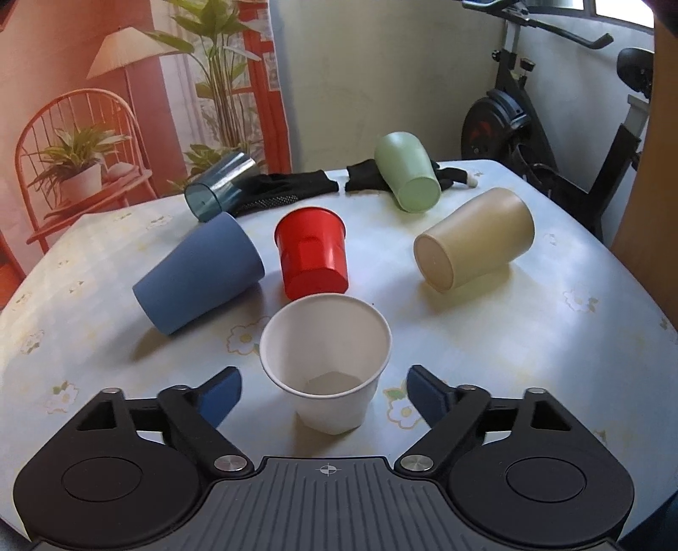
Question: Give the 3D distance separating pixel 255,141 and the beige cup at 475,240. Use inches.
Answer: My estimate is 36.9 inches.

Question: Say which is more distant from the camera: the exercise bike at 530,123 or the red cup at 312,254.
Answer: The exercise bike is the farther one.

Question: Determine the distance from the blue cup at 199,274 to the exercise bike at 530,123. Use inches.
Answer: Approximately 41.6 inches.

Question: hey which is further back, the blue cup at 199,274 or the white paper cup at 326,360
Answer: The blue cup is the more distant one.

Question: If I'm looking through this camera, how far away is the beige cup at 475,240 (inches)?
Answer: I'd say 9.0 inches.

